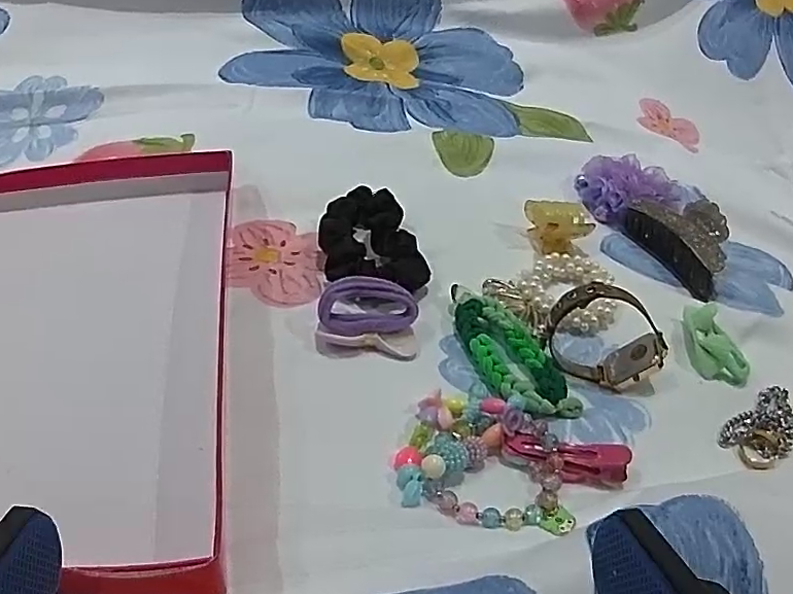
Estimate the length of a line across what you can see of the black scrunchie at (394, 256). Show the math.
Real size ≈ 5.5 cm
Edge pixels: (318, 229), (416, 243)
Size in the image = √((416 - 318)² + (243 - 229)²) = 99 px
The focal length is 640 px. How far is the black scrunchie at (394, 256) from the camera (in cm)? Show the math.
Distance from the camera = focal length · real size / size in the image = 640 · 5.5 / 99 = 35.6 cm
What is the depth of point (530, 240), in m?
0.390
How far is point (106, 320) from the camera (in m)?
0.313
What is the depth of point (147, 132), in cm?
44.0
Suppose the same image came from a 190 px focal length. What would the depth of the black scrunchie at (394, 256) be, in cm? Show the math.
Distance from the camera = focal length · real size / size in the image = 190 · 5.5 / 99 = 10.6 cm
